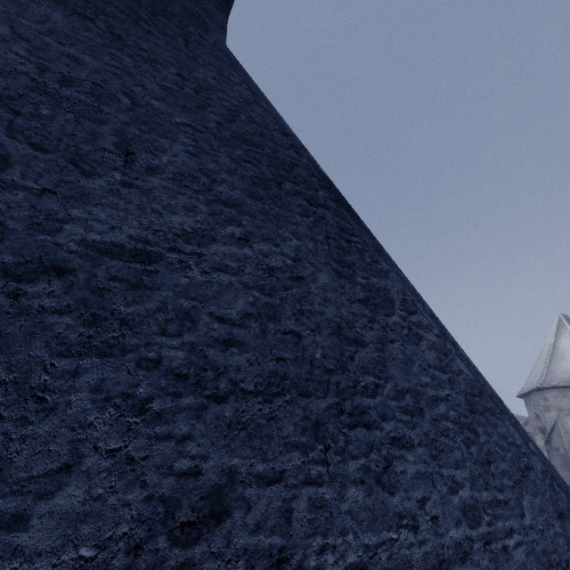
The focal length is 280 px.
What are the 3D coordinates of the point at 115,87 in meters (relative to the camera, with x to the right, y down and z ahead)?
(-1.45, -1.68, 2.43)

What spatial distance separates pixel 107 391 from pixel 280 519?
50.4 inches

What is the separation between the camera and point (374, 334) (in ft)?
8.91

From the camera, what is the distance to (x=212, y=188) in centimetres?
250

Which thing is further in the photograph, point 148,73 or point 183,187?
point 148,73

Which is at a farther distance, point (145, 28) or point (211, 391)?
point (145, 28)

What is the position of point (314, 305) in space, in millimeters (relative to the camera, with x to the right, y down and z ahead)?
(263, 185, 2514)

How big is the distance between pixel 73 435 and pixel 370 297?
98.4 inches

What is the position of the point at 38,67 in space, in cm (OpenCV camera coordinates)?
(-185, -164, 214)

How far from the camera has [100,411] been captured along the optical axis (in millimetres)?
1532

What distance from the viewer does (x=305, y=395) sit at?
2.13 meters

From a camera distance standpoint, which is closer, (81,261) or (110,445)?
(110,445)

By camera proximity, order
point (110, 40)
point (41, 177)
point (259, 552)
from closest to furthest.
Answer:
point (259, 552) → point (41, 177) → point (110, 40)

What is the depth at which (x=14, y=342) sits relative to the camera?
1481 millimetres

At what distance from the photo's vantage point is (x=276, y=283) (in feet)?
7.92

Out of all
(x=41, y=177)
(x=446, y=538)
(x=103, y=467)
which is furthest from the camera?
(x=446, y=538)

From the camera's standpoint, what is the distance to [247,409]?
1.89 meters

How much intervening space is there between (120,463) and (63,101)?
100.0 inches

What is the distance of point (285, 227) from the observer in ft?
8.95

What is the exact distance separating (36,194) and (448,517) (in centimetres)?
382

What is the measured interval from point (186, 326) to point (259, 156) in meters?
1.96

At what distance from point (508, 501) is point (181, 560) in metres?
2.96

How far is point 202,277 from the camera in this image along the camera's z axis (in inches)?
83.4
